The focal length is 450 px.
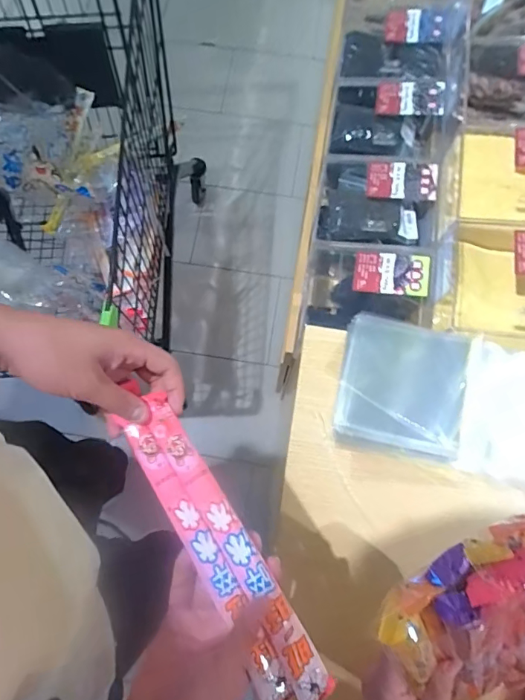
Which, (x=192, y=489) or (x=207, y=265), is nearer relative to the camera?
(x=192, y=489)

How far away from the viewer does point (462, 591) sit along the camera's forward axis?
0.302 meters

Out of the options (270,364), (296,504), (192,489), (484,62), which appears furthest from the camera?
(270,364)

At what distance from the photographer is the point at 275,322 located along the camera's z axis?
1.440m

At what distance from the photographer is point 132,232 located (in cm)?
90.1

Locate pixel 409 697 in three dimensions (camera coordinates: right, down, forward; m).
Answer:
(0.122, 0.290, 0.379)

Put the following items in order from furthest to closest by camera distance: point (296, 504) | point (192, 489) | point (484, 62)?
point (484, 62), point (296, 504), point (192, 489)

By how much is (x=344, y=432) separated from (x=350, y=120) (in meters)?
0.582

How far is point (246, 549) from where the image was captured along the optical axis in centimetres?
36.7

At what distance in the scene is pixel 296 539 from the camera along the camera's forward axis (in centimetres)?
57.1

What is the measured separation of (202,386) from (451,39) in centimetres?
102.3

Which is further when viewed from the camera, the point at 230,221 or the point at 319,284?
the point at 230,221

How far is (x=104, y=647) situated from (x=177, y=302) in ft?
3.627

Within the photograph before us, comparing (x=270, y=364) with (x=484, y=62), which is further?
(x=270, y=364)

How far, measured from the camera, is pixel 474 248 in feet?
2.292

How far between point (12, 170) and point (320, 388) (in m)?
0.770

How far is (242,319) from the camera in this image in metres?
1.459

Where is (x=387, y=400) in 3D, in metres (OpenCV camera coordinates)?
(0.169, 0.068, 0.618)

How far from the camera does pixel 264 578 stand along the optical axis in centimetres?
36.0

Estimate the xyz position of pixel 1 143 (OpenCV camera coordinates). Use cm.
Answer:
(-48.4, -38.4, 84.3)

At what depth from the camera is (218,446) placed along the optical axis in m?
1.363

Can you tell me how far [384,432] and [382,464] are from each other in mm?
41

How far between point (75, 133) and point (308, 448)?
0.881m
